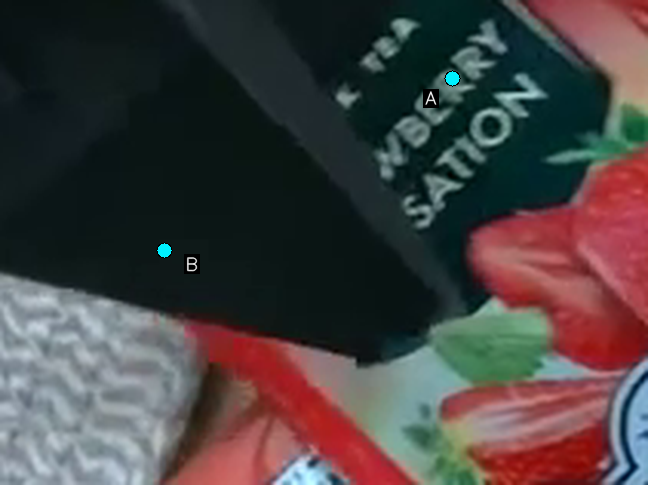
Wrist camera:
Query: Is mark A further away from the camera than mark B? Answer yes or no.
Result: Yes.
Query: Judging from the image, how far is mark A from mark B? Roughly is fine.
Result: About 0.05 metres, straight-line.
